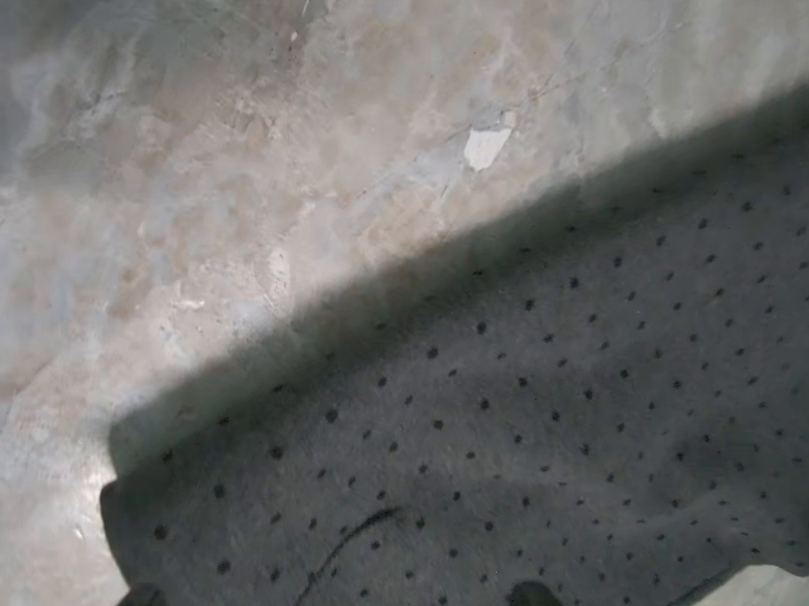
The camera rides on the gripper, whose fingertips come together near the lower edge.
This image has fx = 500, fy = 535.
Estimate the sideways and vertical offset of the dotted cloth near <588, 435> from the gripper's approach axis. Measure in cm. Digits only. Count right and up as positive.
[+11.2, -6.1]
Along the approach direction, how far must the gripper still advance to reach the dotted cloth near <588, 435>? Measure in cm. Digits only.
11.6
